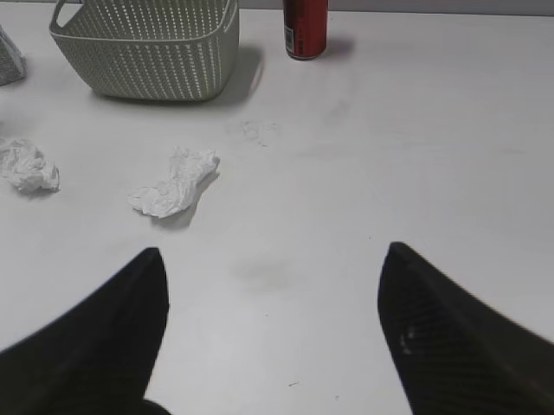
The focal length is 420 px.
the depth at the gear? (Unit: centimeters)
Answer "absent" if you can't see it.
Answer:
absent
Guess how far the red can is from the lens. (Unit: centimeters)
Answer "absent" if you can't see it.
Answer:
52.2
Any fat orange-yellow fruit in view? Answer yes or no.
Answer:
no
